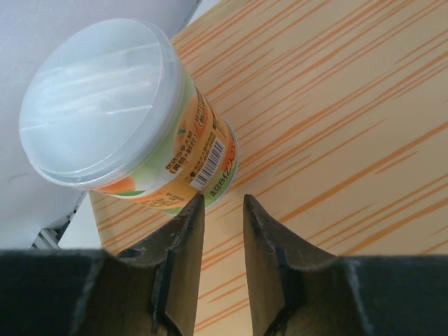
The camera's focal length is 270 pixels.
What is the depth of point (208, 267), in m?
0.159
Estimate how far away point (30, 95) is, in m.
0.120
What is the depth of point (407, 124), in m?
0.143
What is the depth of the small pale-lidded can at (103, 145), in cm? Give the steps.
Actual size ≈ 6.7 cm
Edges: (53, 181), (194, 84)
Size in pixels = √((194 − 53)² + (181 − 84)²) = 171 px
Depth = focal length × actual size / size in pixels = 270 × 6.7 / 171 = 10.6 cm
